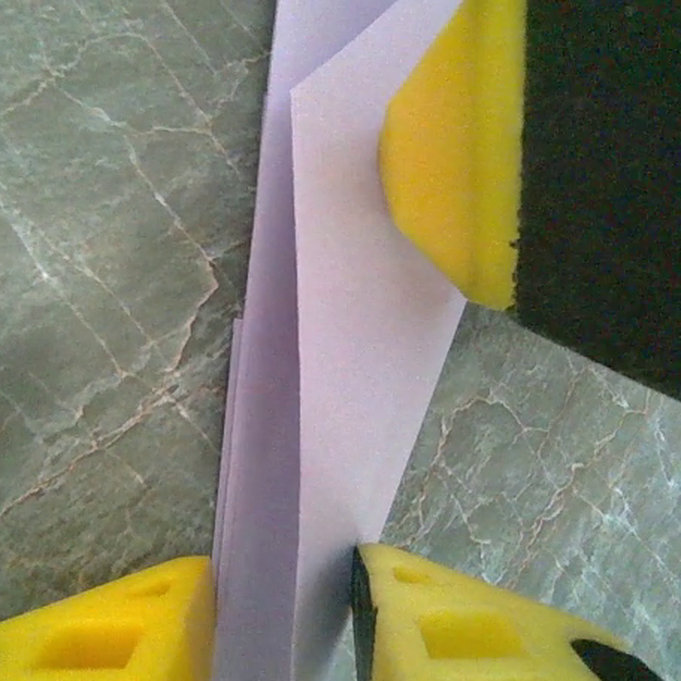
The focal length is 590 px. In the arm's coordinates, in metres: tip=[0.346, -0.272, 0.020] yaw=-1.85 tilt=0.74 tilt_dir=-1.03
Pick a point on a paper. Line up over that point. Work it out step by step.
Paper: at (330, 392)
Going straight down, the gripper lands at: (279, 571)
Gap right in the image ≈ 0.010 m
Gap up in the image ≈ 0.029 m
Image right, in the arm's axes = (cos(yaw), sin(yaw)) = (cos(-1.85), sin(-1.85)) = (-0.276, -0.961)
Image up, in the arm's axes = (-sin(yaw), cos(yaw)) = (0.961, -0.276)
Move = gap right × image right + gap up × image up = 0.010 × (-0.276, -0.961) + 0.029 × (0.961, -0.276) = (0.025, -0.018) m
Target = tip + move = (0.346, -0.272) + (0.025, -0.018) = (0.371, -0.290) m
Length of the move = √(0.025² + (-0.018)²) = 0.031 m
Already lined up (within 0.02 m)? 0.031 ≥ 0.02, so no
